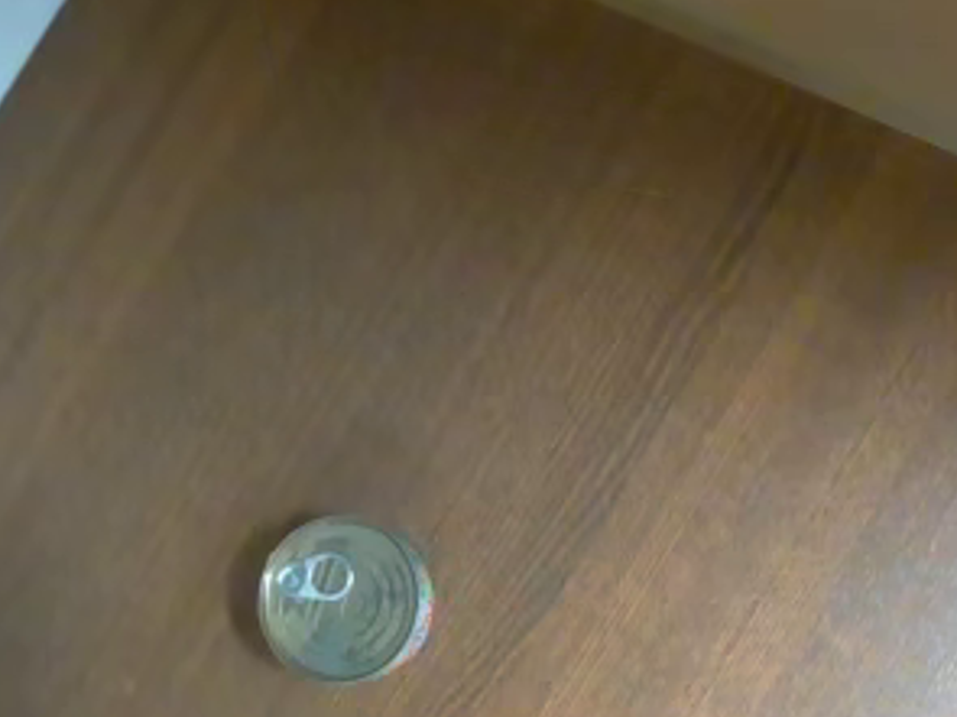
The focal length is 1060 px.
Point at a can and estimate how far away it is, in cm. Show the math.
Position in the image: (342, 579)
Edge pixels: (261, 600), (433, 600)
Size in the image = 433 - 261 = 172 px
Real size ≈ 7.9 cm
Distance from the camera = focal length × real size / size in the image = 1060 × 7.9 / 172 = 48.7 cm
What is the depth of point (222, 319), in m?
0.549
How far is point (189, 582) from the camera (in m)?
0.527
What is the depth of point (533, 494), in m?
0.497
